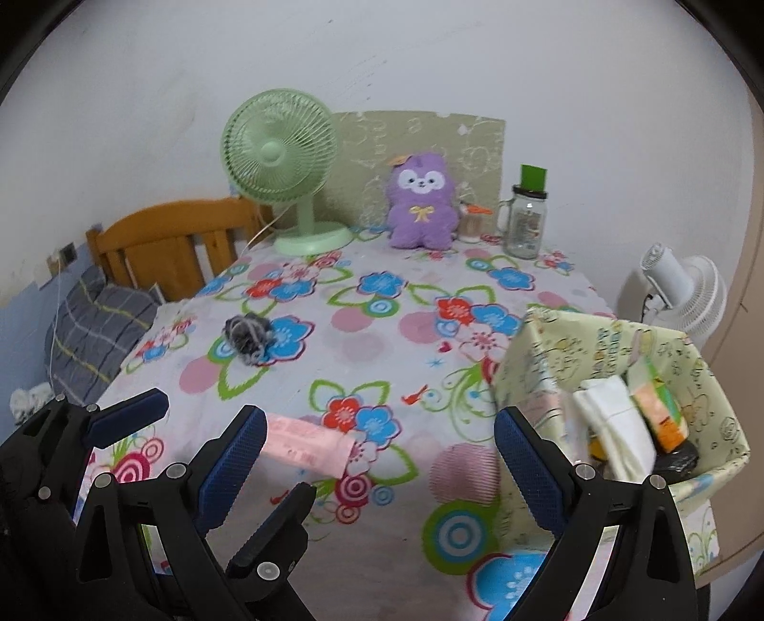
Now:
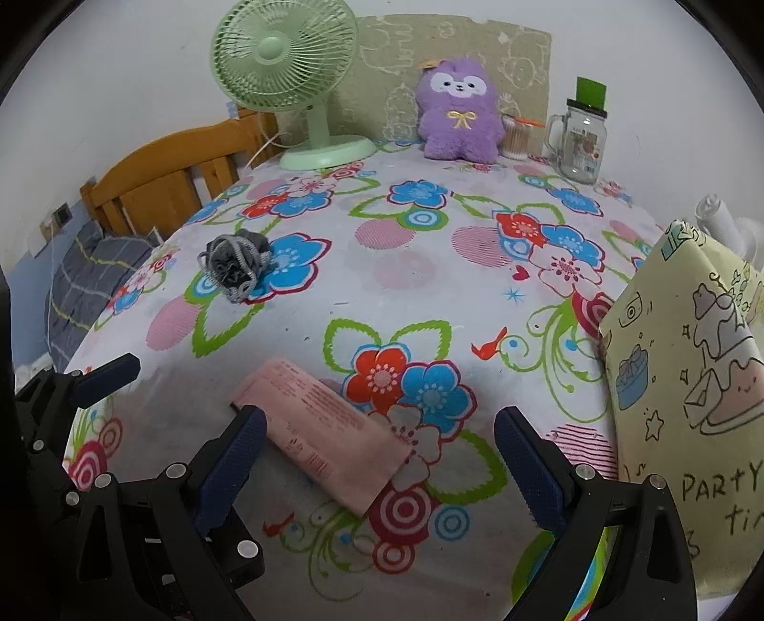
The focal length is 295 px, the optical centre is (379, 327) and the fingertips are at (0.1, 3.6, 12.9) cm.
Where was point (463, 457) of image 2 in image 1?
[390, 459]
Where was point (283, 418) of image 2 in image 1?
[281, 441]
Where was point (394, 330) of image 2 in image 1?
[353, 387]
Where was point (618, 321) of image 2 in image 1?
[500, 376]
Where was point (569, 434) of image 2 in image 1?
[463, 449]
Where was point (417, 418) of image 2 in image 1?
[364, 437]
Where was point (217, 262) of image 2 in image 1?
[237, 337]
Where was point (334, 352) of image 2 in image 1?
[315, 399]
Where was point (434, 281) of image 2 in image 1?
[382, 355]
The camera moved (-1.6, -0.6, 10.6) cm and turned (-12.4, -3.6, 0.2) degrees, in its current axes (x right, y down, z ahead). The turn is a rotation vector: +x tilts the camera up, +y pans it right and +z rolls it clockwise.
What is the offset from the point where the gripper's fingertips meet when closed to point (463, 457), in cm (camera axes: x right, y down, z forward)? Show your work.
Match in image 1: (390, 459)
Lens distortion: significant, but it mostly cancels in the depth
Corrected for the turn = (390, 459) rotated by (12.4, 3.6, -0.2) degrees = (408, 388)
Parallax in y = 388 − 457 = -69 px
Pixels from centre = 388 − 327 = 61 px
Depth = (focal length × move down − pixels from centre × move ahead) ÷ parallax = (295 × (-0.6) − 61 × 10.6) ÷ (-69) = (-177 − 646.6) ÷ (-69) = -823.6 ÷ (-69) = 11.9 cm
Right of the camera ≈ 3.8 cm
Down from the camera ≈ 5.8 cm
Offset = (right, down, depth) − fingertips = (3.8, 5.8, 11.9) − (0.1, 3.6, 12.9) = (3.7, 2.2, -1.0) cm
Would closing now pinch that exact spot? no
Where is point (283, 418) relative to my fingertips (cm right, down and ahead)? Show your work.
Match in image 1: (281, 441)
Lens distortion: too large to triangulate
Estimated depth ≈ 13.2 cm
Right of the camera ≈ -4.6 cm
Down from the camera ≈ 4.4 cm
Offset = (right, down, depth) − fingertips = (-4.6, 4.4, 13.2) − (0.1, 3.6, 12.9) = (-4.7, 0.8, 0.3) cm
Would closing now pinch that exact spot? maybe
